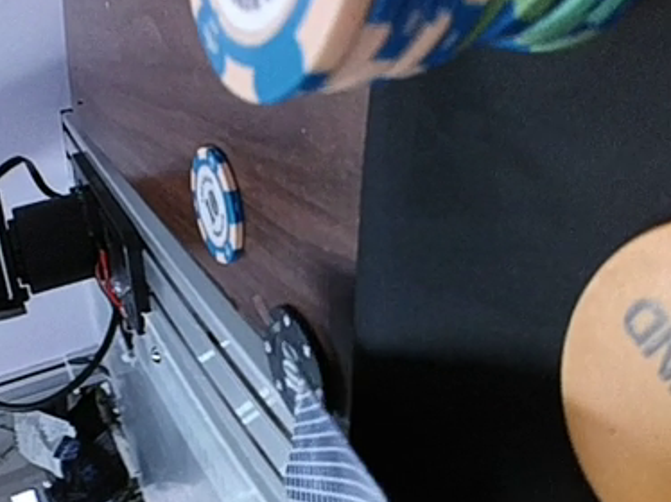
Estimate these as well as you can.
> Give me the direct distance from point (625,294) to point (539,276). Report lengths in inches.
My estimate is 0.6 inches.
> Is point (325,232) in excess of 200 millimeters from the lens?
no
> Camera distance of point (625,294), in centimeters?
6.7 centimeters.
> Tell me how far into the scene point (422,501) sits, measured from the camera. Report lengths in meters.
The camera is 0.111 meters from point (422,501).
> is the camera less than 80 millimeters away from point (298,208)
no
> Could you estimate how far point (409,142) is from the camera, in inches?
The camera is 3.8 inches from point (409,142).
